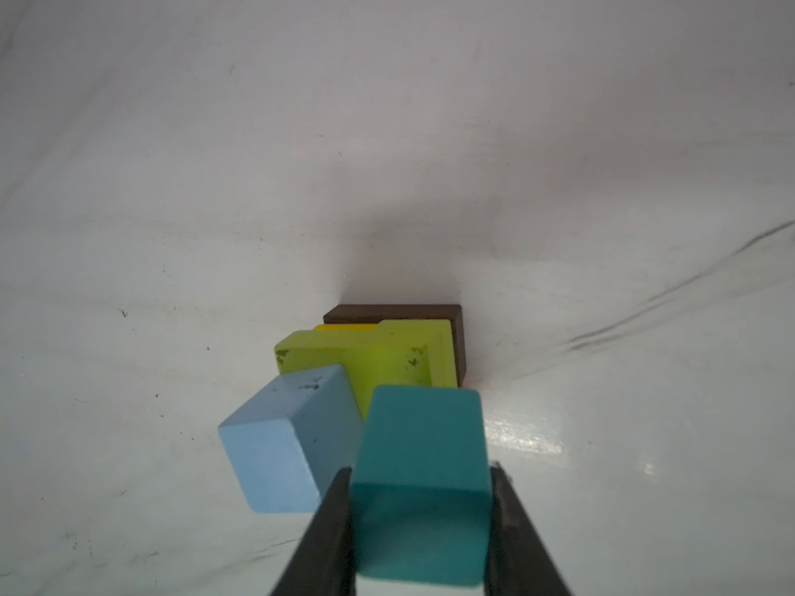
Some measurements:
Keeping the teal cube near x=420, y=480 visible while masking the light-blue cube near x=291, y=437, from which side of the image should a card slide in: left or right?
left
If a vertical crop line were drawn between the teal cube near x=420, y=480 and the light-blue cube near x=291, y=437, which side, left or right, should you keep to retain the light-blue cube near x=291, y=437?
left
With a dark bar growing down from the image's top, would the light-blue cube near x=291, y=437 stay uncovered longer than the brown slab near x=348, y=312?
yes
Assuming the brown slab near x=348, y=312 and the teal cube near x=420, y=480 were identical in real size, which would cover fewer pixels, the teal cube near x=420, y=480 or the brown slab near x=348, y=312?
the brown slab
If you set aside whichever of the brown slab near x=348, y=312 and the light-blue cube near x=291, y=437 is farther from the camera, is the light-blue cube near x=291, y=437 what remains?
yes
